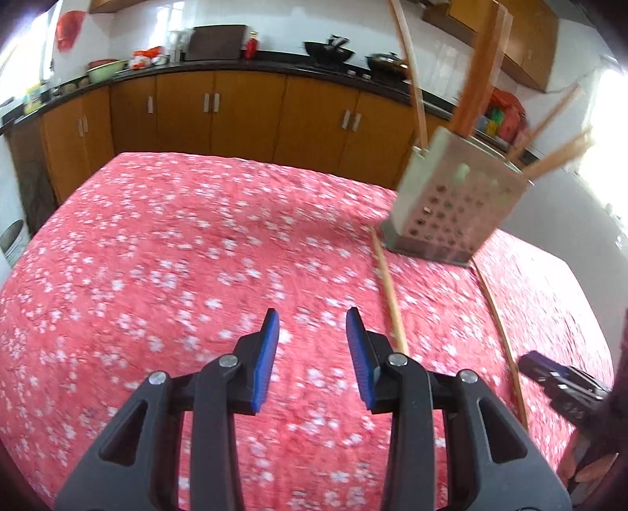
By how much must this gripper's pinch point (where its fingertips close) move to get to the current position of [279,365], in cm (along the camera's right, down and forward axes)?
(-2.2, 3.7, 1.6)

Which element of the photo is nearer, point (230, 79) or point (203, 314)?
point (203, 314)

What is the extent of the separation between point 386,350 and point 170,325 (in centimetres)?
14.3

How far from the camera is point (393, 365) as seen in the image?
7.2cm

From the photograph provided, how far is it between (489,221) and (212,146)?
1387 mm

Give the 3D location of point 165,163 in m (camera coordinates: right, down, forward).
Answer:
(-0.220, -0.140, 0.293)

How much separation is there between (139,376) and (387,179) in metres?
1.520

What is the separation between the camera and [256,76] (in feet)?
3.079

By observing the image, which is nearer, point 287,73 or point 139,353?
point 139,353

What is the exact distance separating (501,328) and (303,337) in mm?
224

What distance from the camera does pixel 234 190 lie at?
0.273 meters

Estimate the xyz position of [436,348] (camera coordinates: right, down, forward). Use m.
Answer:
(0.106, 0.079, 0.178)

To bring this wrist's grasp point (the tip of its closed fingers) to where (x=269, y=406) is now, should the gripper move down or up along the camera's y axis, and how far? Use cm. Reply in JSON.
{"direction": "down", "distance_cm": 5.7}

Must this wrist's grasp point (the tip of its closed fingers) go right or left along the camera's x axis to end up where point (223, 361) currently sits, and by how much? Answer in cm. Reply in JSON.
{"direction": "left", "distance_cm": 3.0}

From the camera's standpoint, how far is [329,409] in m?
0.131

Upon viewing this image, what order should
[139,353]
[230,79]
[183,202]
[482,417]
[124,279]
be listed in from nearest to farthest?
[482,417], [139,353], [124,279], [183,202], [230,79]

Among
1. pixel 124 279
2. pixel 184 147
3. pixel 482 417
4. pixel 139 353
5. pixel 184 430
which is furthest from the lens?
pixel 184 147

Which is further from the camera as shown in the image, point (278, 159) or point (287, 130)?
point (278, 159)

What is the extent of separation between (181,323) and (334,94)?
4.135 feet

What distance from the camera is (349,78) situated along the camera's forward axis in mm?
984

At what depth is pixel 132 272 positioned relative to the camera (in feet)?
0.535

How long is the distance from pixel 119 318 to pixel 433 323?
26.4 cm

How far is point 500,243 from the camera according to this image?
357 millimetres

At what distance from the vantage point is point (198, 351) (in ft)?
0.454

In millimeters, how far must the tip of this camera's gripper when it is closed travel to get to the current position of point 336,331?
52

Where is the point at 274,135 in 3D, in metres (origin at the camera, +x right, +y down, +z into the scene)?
(-0.208, -0.660, 1.188)

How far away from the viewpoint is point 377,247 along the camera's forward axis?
25.2cm
